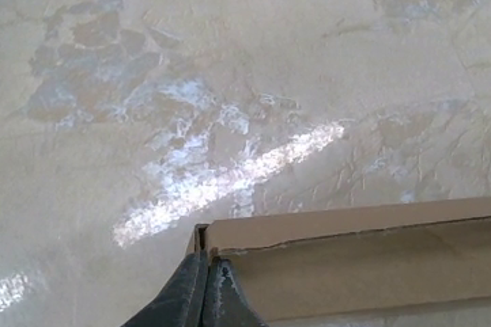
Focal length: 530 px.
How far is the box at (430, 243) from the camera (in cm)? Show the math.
True span ≈ 3.4 cm
Edge pixels: (427, 203), (436, 306)
Span in pixels = √((436 - 427)² + (306 - 203)²) = 103 px
Depth = focal length · true span / span in pixels = 530 · 3.4 / 103 = 17.5 cm
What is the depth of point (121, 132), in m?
0.30
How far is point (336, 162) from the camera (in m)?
0.31
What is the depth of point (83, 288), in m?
0.28
